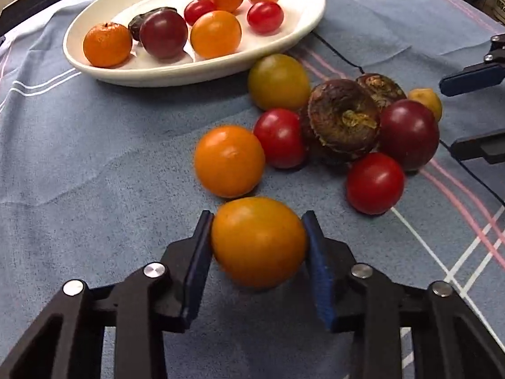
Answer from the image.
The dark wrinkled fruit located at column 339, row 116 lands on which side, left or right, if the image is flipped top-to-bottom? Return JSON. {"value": "right"}
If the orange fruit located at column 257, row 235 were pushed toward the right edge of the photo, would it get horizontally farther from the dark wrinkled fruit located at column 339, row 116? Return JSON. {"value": "no"}
